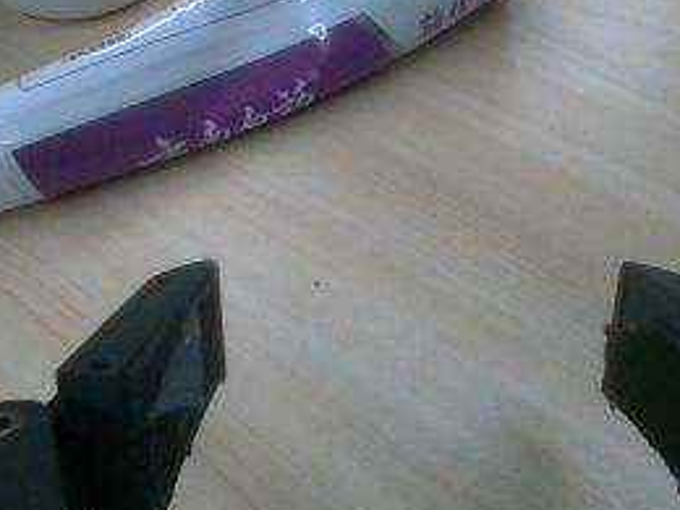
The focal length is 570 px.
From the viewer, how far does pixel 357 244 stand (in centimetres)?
15.7

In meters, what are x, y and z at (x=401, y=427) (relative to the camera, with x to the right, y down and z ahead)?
(0.015, 0.041, 0.133)

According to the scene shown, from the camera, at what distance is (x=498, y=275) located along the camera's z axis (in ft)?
0.49

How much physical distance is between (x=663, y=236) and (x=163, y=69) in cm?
14.4

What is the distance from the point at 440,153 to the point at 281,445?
0.10m

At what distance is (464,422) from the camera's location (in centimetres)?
13.3

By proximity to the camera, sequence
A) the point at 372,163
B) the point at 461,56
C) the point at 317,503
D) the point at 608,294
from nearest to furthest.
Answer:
the point at 317,503 < the point at 608,294 < the point at 372,163 < the point at 461,56

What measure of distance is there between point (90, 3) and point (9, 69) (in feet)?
0.12

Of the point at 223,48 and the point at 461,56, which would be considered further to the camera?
the point at 461,56

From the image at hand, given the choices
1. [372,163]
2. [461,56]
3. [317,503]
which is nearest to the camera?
[317,503]

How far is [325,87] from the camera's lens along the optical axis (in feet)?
0.56

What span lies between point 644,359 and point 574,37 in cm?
14.4

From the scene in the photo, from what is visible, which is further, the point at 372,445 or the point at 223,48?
the point at 223,48

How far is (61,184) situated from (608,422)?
15.3cm

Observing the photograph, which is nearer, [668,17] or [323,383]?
[323,383]

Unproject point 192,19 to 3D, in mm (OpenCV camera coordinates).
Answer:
(-40, -64, 155)

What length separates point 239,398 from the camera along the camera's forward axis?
13.8 centimetres

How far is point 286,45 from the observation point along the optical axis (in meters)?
0.16

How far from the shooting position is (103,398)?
6.4 cm

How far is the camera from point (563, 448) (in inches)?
5.07

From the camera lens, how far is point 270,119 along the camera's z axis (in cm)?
17.0

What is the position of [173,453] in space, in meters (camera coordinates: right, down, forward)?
(-0.022, 0.026, 0.075)

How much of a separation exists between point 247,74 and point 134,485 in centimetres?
12.2
